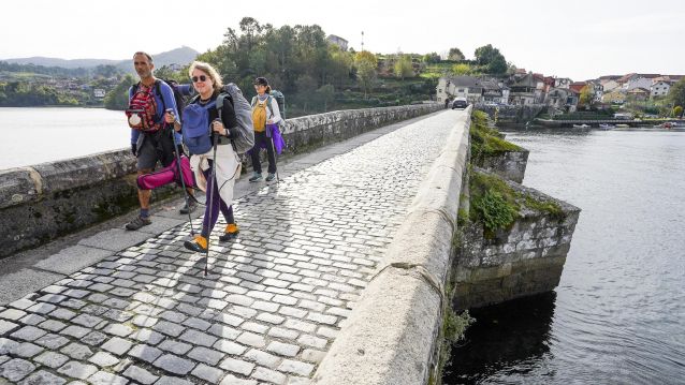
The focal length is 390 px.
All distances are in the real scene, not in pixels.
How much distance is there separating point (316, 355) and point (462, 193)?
16.9 feet

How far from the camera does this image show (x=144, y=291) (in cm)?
338

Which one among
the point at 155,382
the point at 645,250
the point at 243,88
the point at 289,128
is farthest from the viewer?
the point at 243,88

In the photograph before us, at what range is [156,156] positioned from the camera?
16.3 ft

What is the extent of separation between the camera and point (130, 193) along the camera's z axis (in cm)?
537

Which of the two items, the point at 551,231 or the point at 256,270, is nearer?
the point at 256,270

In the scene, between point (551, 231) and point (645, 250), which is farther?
point (645, 250)

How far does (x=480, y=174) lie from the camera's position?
8766 mm

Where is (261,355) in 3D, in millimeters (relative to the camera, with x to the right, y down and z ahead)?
(-546, 1100, 2604)

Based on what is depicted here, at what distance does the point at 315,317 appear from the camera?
3.03 m

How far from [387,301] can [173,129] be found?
12.5 feet

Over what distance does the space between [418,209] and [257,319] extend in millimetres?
2271

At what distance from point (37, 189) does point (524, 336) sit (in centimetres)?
840

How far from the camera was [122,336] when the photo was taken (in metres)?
2.77

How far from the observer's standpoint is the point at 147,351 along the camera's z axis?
2629 millimetres

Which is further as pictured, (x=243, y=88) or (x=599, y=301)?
(x=243, y=88)

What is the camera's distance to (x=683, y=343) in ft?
26.7

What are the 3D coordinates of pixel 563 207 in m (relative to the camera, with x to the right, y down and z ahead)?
(4.91, 0.33, 8.59)

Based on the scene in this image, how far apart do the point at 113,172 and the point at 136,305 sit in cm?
257

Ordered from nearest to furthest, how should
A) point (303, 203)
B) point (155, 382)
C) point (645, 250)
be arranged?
point (155, 382)
point (303, 203)
point (645, 250)

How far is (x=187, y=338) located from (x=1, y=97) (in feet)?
284

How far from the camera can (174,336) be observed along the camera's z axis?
9.16 feet

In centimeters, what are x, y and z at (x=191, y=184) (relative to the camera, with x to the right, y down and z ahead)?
(-201, -10, 514)
